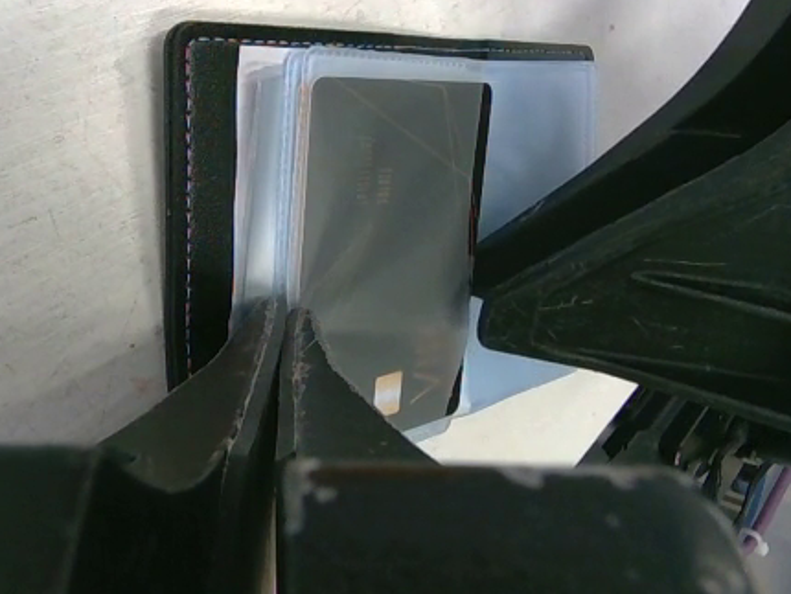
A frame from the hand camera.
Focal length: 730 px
To avoid the card holder at (199, 46), the gripper should sidestep right.
The translation of the black VIP card at (396, 146) that puts it where the card holder at (199, 46) is, in camera coordinates, is 3.8 centimeters left, 1.4 centimeters up and 2.8 centimeters back.
